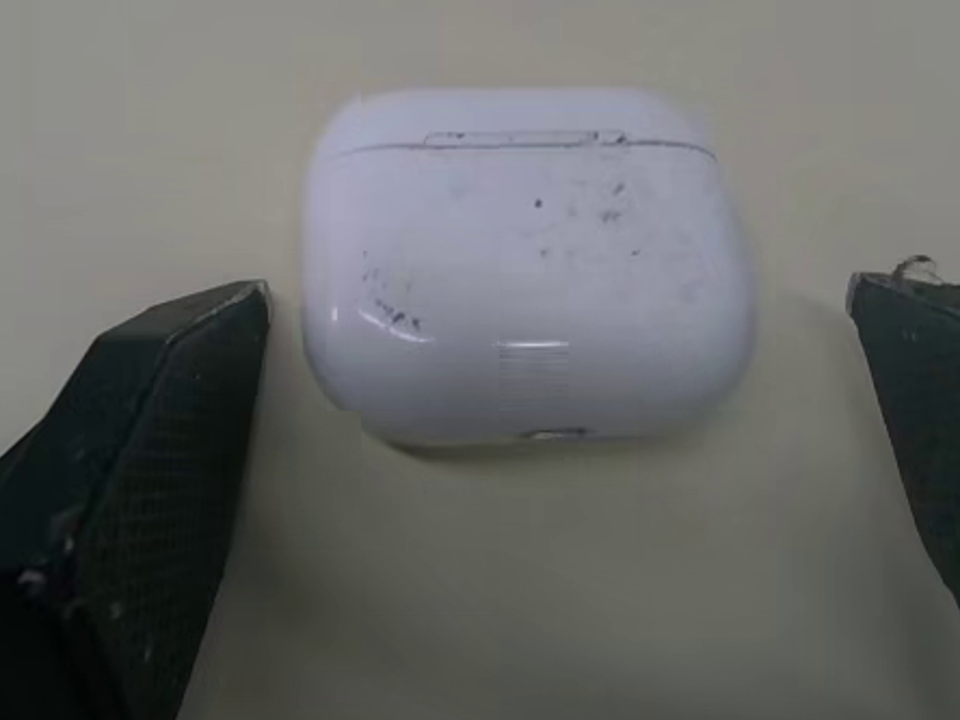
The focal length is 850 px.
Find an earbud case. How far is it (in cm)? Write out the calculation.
Location: (530, 264)
Edges: (301, 269), (751, 269)
Apparent size = 751 − 301 = 450 px
True size ≈ 4.8 cm
Depth = focal length × true size ÷ apparent size = 850 × 4.8 ÷ 450 = 9.1 cm
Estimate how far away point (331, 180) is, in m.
0.09
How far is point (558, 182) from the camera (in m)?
0.09
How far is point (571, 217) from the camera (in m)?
0.09
